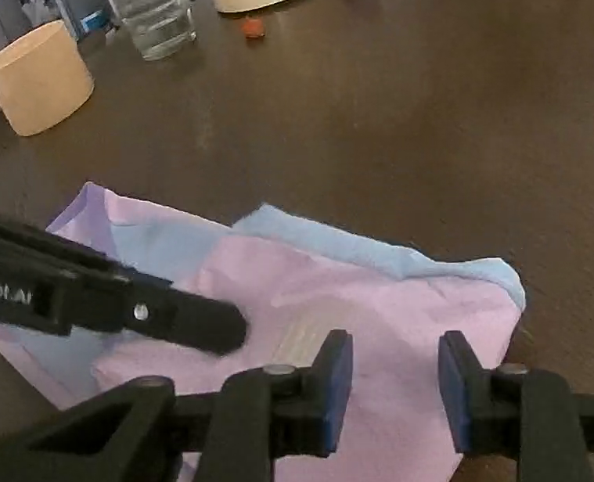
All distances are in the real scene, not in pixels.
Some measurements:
Kindly provide the distance between the spot at [447, 58] and the spot at [173, 66].
Roughly 26.9 cm
Report the depth value at the spot at [188, 248].
Roughly 30.5 cm
The spot at [173, 66] and the spot at [195, 19]: which of them is farther from the lens?
The spot at [195, 19]
Which one is farther, camera-wise: the spot at [538, 394] or the spot at [447, 58]?
The spot at [447, 58]
Is the spot at [302, 70] more remote from the camera than the spot at [576, 296]? Write 1 for yes and 0 for no.
1
Give me the direct distance from the spot at [576, 296] to the spot at [538, 394].
Roughly 14.7 cm
